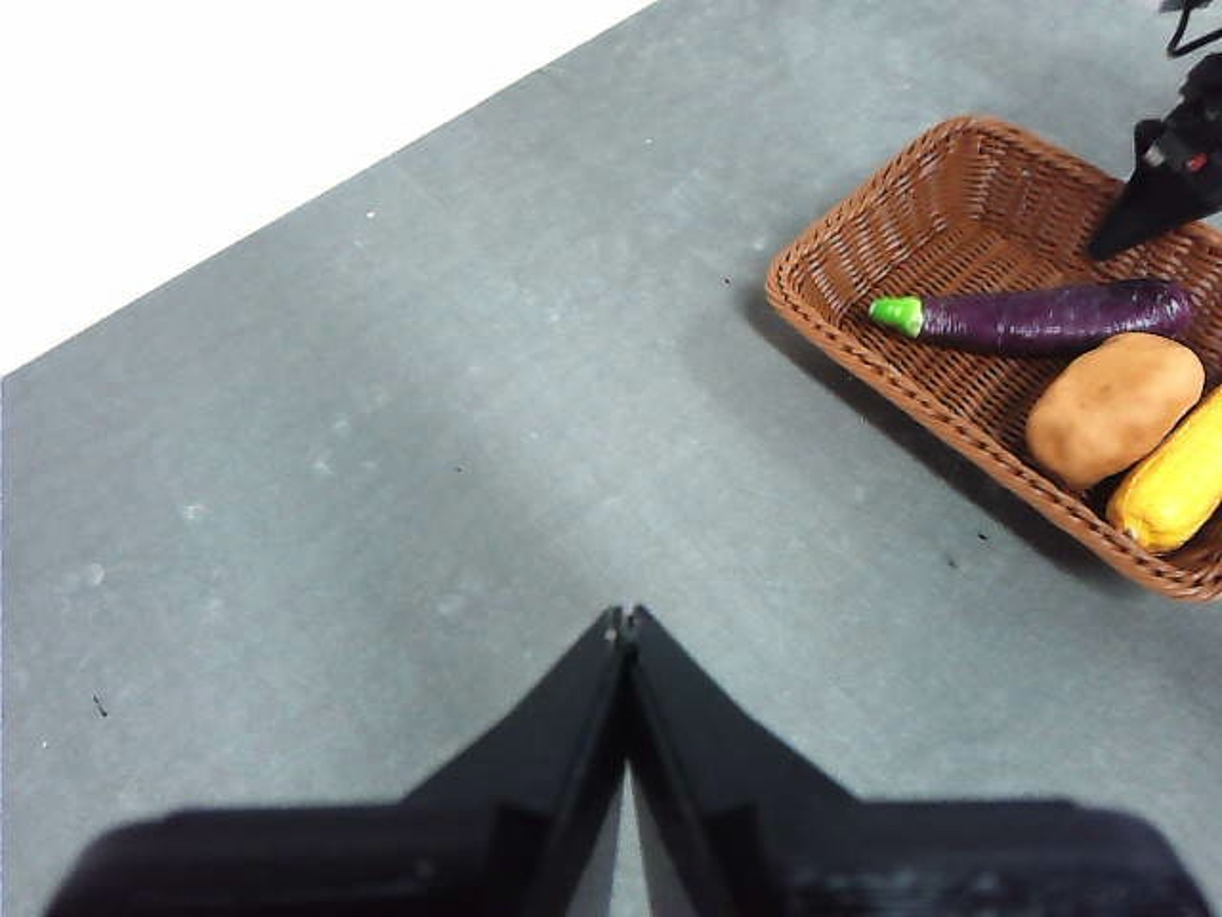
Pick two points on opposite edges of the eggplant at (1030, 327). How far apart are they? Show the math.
Real size ≈ 3.9 cm
Edges: (1028, 292), (1033, 355)
Size in the image = sqrt((1033 - 1028)^2 + (355 - 292)^2) = 63 px
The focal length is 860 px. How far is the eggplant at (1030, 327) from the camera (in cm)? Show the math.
Depth = focal length * real size / size in the image = 860 * 3.9 / 63 = 53.2 cm
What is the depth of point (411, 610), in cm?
50.4
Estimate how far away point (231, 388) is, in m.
0.608
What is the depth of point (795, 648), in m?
0.466
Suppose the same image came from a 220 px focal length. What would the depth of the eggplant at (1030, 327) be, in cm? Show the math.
Depth = focal length * real size / size in the image = 220 * 3.9 / 63 = 13.6 cm
